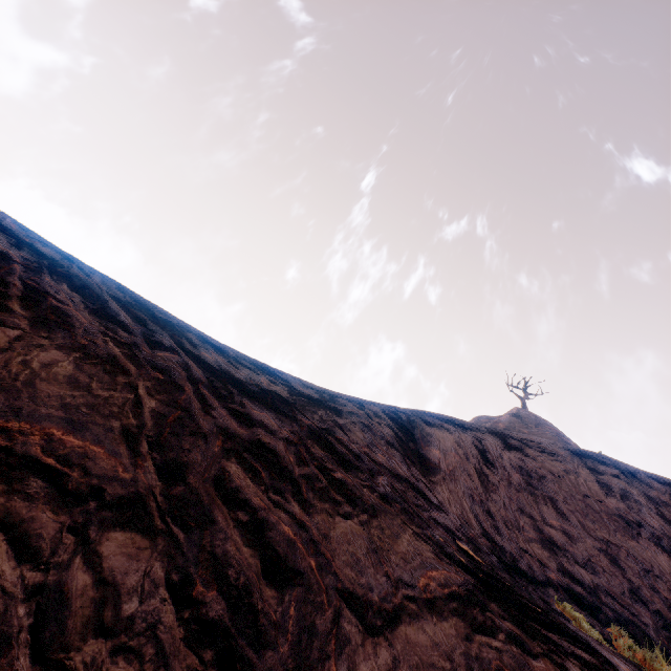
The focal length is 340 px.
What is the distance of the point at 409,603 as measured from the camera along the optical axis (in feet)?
8.27

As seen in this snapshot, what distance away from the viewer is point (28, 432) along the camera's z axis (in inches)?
67.6

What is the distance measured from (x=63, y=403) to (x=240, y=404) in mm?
1758

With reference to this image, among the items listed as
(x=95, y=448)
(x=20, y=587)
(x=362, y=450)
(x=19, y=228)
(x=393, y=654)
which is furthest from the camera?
(x=362, y=450)

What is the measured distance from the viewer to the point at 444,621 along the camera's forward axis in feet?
8.28

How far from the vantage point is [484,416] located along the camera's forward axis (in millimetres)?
26547

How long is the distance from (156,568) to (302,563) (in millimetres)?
1014

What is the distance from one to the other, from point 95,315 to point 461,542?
508cm

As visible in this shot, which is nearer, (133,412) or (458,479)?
(133,412)

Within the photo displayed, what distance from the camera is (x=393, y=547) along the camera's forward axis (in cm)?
306

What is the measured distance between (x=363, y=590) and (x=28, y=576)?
199 centimetres

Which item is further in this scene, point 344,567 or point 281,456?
point 281,456

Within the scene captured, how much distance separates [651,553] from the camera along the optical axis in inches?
326

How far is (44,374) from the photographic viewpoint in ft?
6.81

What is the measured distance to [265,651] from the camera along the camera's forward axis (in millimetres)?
1688

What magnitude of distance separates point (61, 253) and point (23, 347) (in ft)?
7.27

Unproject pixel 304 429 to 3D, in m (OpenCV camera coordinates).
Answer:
(-0.39, 1.17, 4.20)

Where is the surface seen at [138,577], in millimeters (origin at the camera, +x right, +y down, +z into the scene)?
(-921, 1133, 1572)

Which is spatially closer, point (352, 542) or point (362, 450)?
point (352, 542)

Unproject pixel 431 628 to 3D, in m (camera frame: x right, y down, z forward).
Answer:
(0.69, 2.10, 2.41)

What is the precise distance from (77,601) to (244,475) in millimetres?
1394

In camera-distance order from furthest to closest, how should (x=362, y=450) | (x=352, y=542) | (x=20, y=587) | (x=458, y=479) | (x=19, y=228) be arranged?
1. (x=458, y=479)
2. (x=362, y=450)
3. (x=19, y=228)
4. (x=352, y=542)
5. (x=20, y=587)

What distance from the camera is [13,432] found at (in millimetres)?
1658
